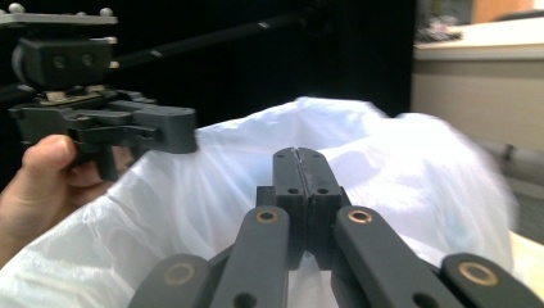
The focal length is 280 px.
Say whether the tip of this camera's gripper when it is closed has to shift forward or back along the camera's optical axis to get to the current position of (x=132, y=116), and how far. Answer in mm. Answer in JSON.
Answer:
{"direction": "forward", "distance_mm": 57}

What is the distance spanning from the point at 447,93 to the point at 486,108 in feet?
0.697

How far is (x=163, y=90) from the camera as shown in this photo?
1.214 m

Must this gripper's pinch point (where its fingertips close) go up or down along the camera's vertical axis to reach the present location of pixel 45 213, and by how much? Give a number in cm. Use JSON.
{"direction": "down", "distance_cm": 3.7}

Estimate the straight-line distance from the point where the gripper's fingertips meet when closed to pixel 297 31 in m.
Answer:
1.591

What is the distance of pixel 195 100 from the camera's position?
4.272 ft

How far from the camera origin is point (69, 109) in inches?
7.16

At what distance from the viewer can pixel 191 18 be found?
3.990 ft

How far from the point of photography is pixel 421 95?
1.703m

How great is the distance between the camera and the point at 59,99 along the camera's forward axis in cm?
19.3

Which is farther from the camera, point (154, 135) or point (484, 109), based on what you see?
point (484, 109)

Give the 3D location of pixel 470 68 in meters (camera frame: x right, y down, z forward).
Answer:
(1.017, -0.435, 1.416)

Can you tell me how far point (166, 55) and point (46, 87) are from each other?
1102 millimetres

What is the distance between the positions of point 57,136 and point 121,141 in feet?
0.128

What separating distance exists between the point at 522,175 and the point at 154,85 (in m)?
1.969

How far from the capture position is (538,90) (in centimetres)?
122.5

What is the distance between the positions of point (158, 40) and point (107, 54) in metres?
1.083

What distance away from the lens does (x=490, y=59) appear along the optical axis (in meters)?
1.327

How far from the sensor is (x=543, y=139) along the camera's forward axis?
50.29 inches

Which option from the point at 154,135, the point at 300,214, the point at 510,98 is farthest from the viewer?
the point at 510,98

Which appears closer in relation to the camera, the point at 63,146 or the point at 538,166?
the point at 63,146

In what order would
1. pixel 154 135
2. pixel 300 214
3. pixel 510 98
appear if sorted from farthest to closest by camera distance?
pixel 510 98, pixel 154 135, pixel 300 214

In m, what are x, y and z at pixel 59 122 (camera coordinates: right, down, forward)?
(-0.132, -0.019, 0.173)

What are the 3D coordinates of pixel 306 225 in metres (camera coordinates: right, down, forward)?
(0.010, 0.021, 0.083)

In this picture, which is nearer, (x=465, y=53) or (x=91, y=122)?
(x=91, y=122)

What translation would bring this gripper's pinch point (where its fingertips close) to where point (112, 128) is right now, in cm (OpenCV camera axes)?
(-10.5, -2.1, 5.5)

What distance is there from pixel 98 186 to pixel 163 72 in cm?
111.0
